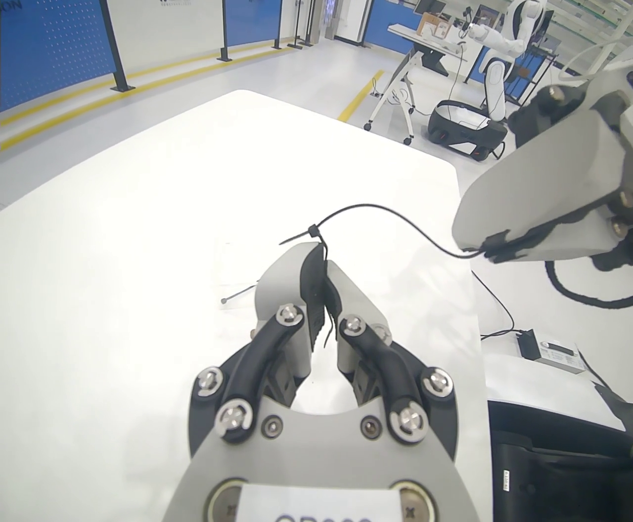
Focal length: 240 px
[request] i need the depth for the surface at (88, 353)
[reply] 187 millimeters
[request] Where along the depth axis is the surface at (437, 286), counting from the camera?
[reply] 317 millimeters
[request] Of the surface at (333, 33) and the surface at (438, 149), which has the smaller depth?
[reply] the surface at (438, 149)
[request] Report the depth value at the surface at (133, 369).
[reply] 189 millimeters
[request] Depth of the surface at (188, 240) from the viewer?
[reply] 280 millimeters
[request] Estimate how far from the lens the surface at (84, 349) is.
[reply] 189 millimeters
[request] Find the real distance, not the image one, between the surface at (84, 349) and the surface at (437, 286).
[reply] 382 millimeters
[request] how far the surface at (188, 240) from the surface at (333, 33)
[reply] 6011 millimeters
